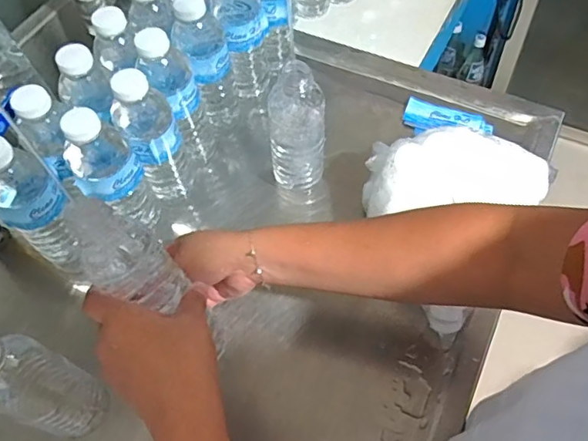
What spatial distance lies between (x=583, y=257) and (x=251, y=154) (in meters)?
0.470

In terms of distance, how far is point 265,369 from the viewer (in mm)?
523

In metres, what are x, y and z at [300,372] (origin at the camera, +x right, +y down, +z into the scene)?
(0.007, 0.149, 0.519)

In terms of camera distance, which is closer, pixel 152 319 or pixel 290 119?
pixel 152 319

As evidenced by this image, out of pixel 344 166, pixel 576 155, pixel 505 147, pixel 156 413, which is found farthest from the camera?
pixel 576 155

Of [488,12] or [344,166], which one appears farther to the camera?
[488,12]

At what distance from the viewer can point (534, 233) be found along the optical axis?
14.61 inches

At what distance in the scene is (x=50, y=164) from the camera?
20.29 inches

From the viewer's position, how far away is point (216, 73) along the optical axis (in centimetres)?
59.6

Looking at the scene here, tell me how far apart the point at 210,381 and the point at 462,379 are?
10.47 inches

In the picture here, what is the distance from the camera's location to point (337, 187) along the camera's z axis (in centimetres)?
62.3

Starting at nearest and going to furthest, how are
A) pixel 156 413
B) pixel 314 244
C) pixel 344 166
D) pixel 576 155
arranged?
1. pixel 156 413
2. pixel 314 244
3. pixel 344 166
4. pixel 576 155

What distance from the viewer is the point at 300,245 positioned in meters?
0.449

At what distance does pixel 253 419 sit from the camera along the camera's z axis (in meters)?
0.510

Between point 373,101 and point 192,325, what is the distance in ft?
1.415

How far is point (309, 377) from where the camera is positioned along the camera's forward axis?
20.34 inches

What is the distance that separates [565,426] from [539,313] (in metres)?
0.135

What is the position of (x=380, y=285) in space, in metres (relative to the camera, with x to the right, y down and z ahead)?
(0.070, 0.053, 0.427)

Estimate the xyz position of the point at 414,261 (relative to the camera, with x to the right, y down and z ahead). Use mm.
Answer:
(93, 32, 405)

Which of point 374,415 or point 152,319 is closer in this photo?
point 152,319

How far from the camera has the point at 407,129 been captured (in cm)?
66.3

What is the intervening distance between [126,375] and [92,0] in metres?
0.435

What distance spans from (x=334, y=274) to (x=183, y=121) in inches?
10.62
